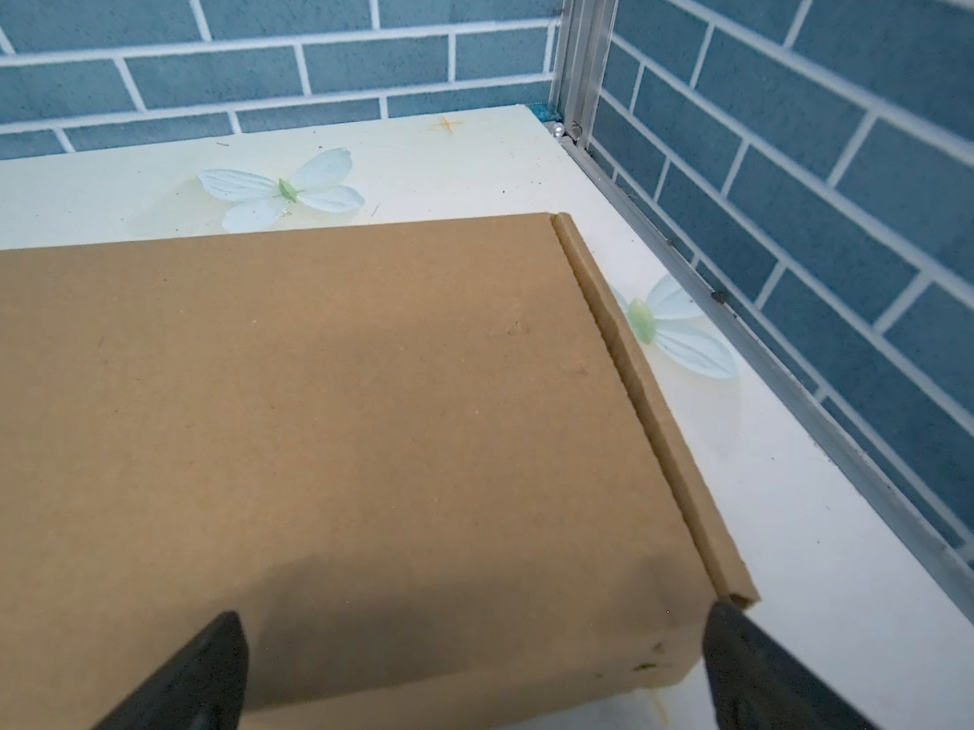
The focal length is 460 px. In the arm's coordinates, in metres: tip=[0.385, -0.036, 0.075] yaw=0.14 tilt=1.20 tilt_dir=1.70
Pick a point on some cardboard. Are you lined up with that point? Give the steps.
Cardboard: pixel (349, 434)
Spot straight below the gripper: (462, 650)
Gap right in the picture ≈ -0.034 m
Gap up in the picture ≈ 0.053 m
Picture right, in the arm's axes = (cos(yaw), sin(yaw)) = (cos(0.14), sin(0.14)) = (0.990, 0.140)
Picture up, in the arm's axes = (-sin(yaw), cos(yaw)) = (-0.140, 0.990)
Move = gap right × picture right + gap up × picture up = -0.034 × (0.990, 0.140) + 0.053 × (-0.140, 0.990) = (-0.041, 0.048) m
New position = tip + move = (0.385, -0.036) + (-0.041, 0.048) = (0.344, 0.012) m
Length of the move = √((-0.041)² + 0.048²) = 0.063 m
Lined up (within 0.02 m)? 0.063 ≥ 0.02, so no
